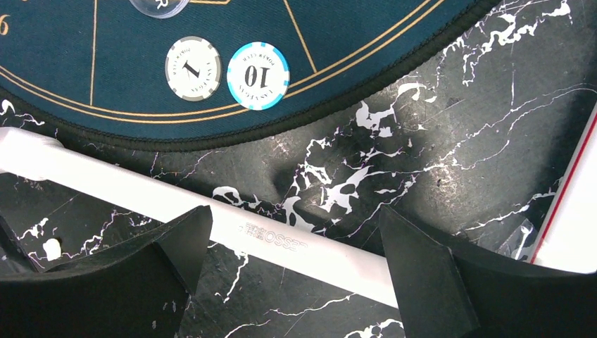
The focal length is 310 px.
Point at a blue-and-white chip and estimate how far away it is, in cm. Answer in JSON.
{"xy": [258, 75], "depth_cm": 18.6}
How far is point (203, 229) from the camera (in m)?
0.135
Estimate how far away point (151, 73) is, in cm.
20.6
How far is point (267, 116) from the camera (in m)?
0.192
